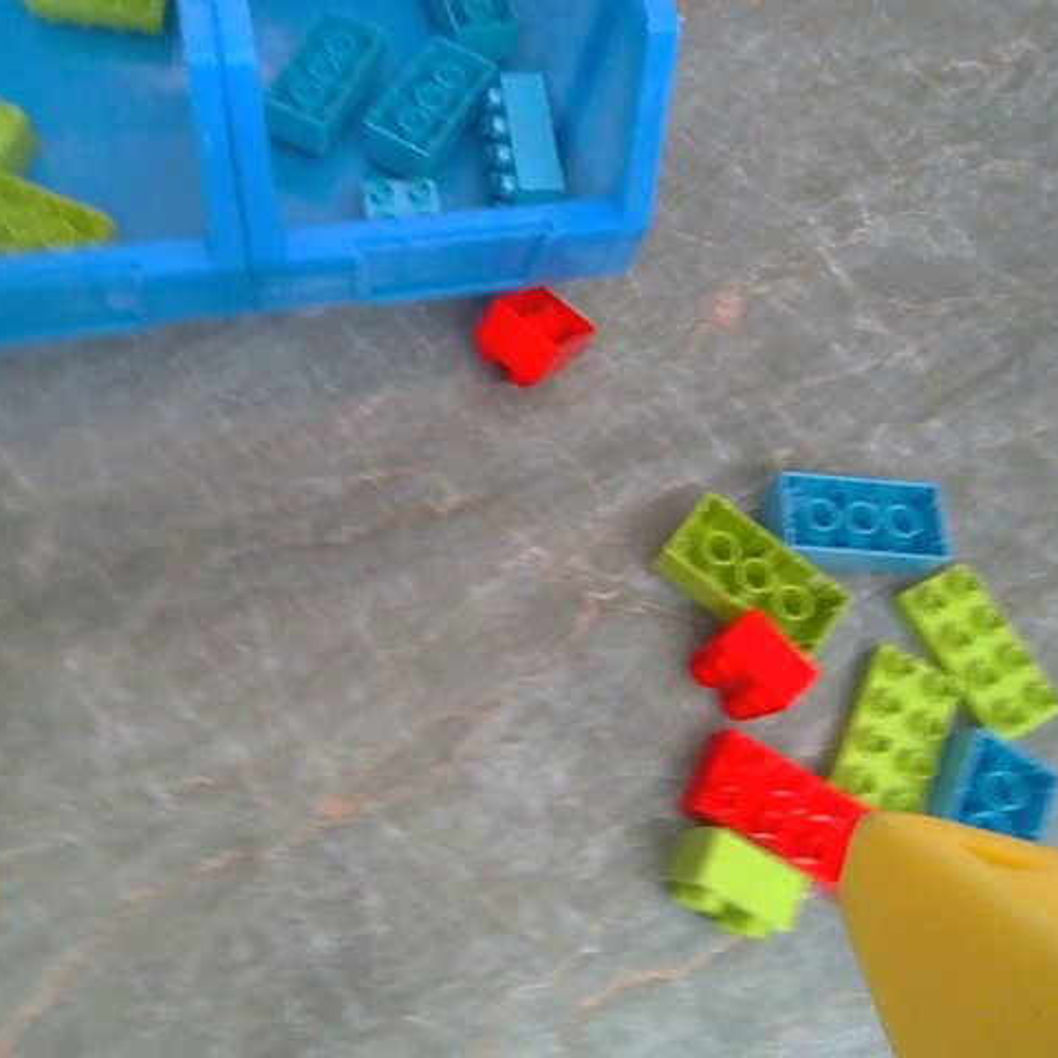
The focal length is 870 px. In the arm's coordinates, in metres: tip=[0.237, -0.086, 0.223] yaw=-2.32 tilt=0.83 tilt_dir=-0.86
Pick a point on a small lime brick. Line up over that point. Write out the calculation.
Small lime brick: pixel (735, 878)
Where the gripper would land: (345, 861)
Error right in the image: about 0.121 m
Error up in the image: about -0.006 m
Image right, in the arm's axes = (cos(yaw), sin(yaw)) = (cos(-2.32), sin(-2.32)) = (-0.681, -0.732)
Image up, in the arm's axes = (-sin(yaw), cos(yaw)) = (0.732, -0.681)
Move = error right * image right + error up * image up = 0.121 * (-0.681, -0.732) + (-0.006) * (0.732, -0.681) = (-0.087, -0.084) m
Target = tip + move = (0.237, -0.086) + (-0.087, -0.084) = (0.150, -0.170) m
Length of the move = sqrt((-0.087)^2 + (-0.084)^2) = 0.121 m
Lined up before moving (within 0.02 m)? 0.121 >= 0.02, so no
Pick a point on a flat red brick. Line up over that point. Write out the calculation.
Flat red brick: pixel (776, 799)
Where the gripper would land: (345, 861)
Error right in the image: about 0.146 m
Error up in the image: about 0.018 m
Image right, in the arm's axes = (cos(yaw), sin(yaw)) = (cos(-2.32), sin(-2.32)) = (-0.681, -0.732)
Image up, in the arm's axes = (-sin(yaw), cos(yaw)) = (0.732, -0.681)
Move = error right * image right + error up * image up = 0.146 * (-0.681, -0.732) + 0.018 * (0.732, -0.681) = (-0.086, -0.119) m
Target = tip + move = (0.237, -0.086) + (-0.086, -0.119) = (0.151, -0.205) m
Length of the move = sqrt((-0.086)^2 + (-0.119)^2) = 0.147 m
Lined up before moving (within 0.02 m)? 0.147 >= 0.02, so no
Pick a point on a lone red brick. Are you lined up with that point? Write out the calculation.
Lone red brick: pixel (534, 336)
Where the gripper would land: (345, 861)
Error right in the image: about 0.068 m
Error up in the image: about 0.187 m
Image right, in the arm's axes = (cos(yaw), sin(yaw)) = (cos(-2.32), sin(-2.32)) = (-0.681, -0.732)
Image up, in the arm's axes = (-sin(yaw), cos(yaw)) = (0.732, -0.681)
Move = error right * image right + error up * image up = 0.068 * (-0.681, -0.732) + 0.187 * (0.732, -0.681) = (0.091, -0.177) m
Target = tip + move = (0.237, -0.086) + (0.091, -0.177) = (0.328, -0.263) m
Length of the move = sqrt(0.091^2 + (-0.177)^2) = 0.199 m
Lined up (within 0.02 m)? 0.199 >= 0.02, so no
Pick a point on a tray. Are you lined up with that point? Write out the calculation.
Tray: pixel (38, 298)
Where the gripper would land: (345, 861)
Error right in the image: about -0.115 m
Error up in the image: about 0.188 m
Image right, in the arm's axes = (cos(yaw), sin(yaw)) = (cos(-2.32), sin(-2.32)) = (-0.681, -0.732)
Image up, in the arm's axes = (-sin(yaw), cos(yaw)) = (0.732, -0.681)
Move = error right * image right + error up * image up = -0.115 * (-0.681, -0.732) + 0.188 * (0.732, -0.681) = (0.216, -0.044) m
Target = tip + move = (0.237, -0.086) + (0.216, -0.044) = (0.453, -0.130) m
Length of the move = sqrt(0.216^2 + (-0.044)^2) = 0.220 m
Lined up (within 0.02 m)? 0.220 >= 0.02, so no
